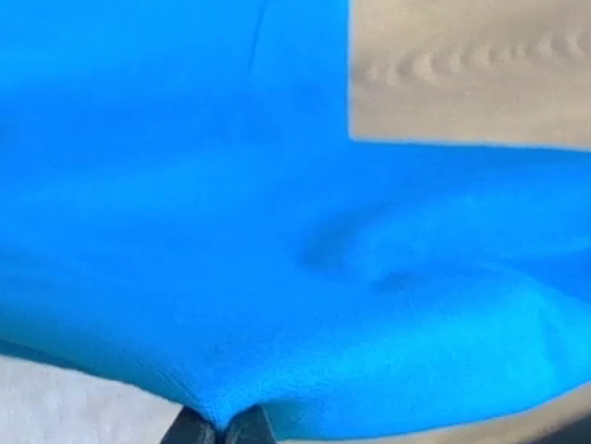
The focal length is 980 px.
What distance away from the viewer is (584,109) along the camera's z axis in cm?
51.8

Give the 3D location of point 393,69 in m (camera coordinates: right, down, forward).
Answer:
(0.042, -0.066, 0.438)

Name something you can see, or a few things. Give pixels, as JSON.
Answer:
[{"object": "cloth", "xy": [203, 250]}]

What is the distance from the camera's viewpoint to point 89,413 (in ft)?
1.129

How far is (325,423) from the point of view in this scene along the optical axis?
0.154 m

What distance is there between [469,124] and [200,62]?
0.151m

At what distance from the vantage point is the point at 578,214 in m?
0.274

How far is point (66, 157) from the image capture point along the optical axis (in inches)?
13.11

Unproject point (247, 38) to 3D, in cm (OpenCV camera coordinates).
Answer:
(-1.9, -7.0, 38.4)

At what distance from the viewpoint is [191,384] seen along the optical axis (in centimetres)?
14.1

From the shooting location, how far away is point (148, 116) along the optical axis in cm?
35.6

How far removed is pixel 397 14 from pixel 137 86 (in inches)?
5.47

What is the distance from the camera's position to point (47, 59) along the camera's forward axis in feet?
1.099
